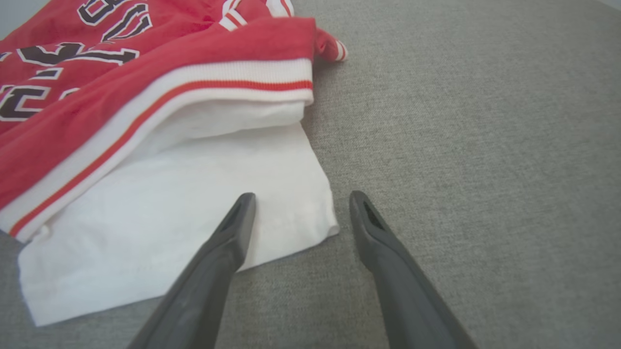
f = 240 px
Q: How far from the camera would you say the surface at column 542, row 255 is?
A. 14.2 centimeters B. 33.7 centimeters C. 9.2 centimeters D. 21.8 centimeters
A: C
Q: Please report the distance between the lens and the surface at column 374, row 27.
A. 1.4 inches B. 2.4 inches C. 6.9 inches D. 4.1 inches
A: C
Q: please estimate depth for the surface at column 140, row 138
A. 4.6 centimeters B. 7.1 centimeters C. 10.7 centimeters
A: C
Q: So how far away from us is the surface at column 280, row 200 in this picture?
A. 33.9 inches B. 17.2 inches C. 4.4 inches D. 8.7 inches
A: C
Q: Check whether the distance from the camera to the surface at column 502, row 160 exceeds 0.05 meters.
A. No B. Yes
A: B
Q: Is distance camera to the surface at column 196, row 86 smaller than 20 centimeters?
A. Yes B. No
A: A
